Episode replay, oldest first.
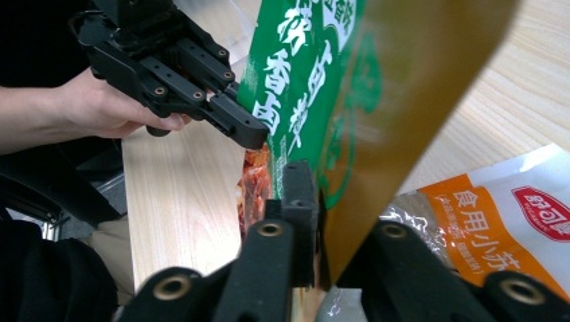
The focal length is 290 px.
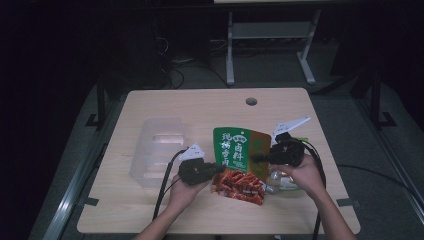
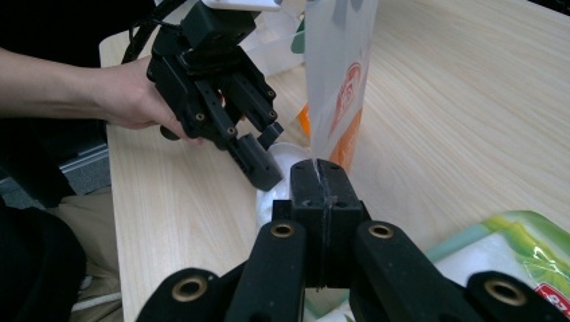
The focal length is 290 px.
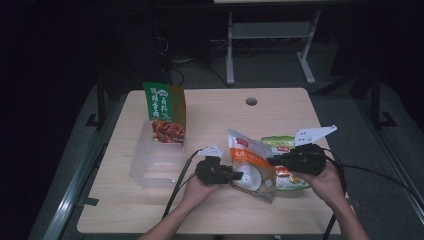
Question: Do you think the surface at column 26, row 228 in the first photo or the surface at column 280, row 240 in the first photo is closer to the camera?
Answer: The surface at column 280, row 240 in the first photo.

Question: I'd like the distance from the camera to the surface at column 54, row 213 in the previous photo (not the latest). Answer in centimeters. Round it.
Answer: Approx. 40 centimetres.

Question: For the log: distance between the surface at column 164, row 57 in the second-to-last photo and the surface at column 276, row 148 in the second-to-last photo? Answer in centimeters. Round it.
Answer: Approx. 10 centimetres.

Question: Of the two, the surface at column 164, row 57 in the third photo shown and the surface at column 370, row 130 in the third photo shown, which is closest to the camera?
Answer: The surface at column 164, row 57 in the third photo shown.

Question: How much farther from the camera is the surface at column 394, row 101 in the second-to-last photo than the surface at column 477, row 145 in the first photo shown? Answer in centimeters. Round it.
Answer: 11 centimetres.

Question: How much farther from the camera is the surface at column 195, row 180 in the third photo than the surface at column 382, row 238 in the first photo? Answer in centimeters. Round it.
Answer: 23 centimetres.

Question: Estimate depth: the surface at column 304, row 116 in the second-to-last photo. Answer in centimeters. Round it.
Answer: Approx. 32 centimetres.

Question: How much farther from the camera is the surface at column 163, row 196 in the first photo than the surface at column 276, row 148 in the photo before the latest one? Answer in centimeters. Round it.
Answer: 7 centimetres.

